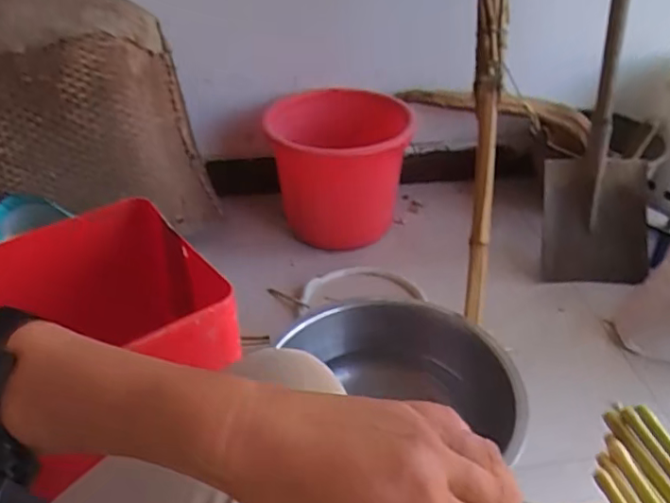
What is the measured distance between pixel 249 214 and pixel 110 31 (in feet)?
1.599

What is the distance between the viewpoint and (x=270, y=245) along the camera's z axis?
132.7cm

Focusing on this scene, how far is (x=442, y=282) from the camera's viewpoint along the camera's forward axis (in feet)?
4.525

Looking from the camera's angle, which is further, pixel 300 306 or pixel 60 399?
pixel 300 306

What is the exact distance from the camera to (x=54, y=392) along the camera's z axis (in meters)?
0.258

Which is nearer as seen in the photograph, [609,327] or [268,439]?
[268,439]

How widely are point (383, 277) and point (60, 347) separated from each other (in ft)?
3.181

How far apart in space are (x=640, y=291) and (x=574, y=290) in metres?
0.129

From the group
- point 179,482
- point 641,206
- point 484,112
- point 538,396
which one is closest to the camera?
point 179,482

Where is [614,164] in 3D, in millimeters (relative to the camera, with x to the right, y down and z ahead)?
(625, -195, 1296)

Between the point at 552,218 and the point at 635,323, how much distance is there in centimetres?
32.6

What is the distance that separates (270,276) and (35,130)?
573 millimetres

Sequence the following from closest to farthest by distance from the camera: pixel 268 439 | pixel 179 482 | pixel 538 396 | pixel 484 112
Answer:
1. pixel 268 439
2. pixel 179 482
3. pixel 484 112
4. pixel 538 396

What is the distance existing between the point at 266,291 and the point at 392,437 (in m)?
0.985

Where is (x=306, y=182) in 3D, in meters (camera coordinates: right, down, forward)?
(-0.061, -0.148, 1.239)

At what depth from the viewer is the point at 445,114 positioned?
1.404m

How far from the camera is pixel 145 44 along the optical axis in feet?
3.867

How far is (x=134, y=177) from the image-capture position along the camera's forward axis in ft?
4.022

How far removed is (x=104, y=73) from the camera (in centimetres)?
116.2

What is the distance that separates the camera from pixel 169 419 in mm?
244

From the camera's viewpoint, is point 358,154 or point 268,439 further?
point 358,154

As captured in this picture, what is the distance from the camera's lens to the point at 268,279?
4.001ft

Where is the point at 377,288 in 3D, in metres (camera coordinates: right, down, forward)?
(0.086, 0.076, 1.179)
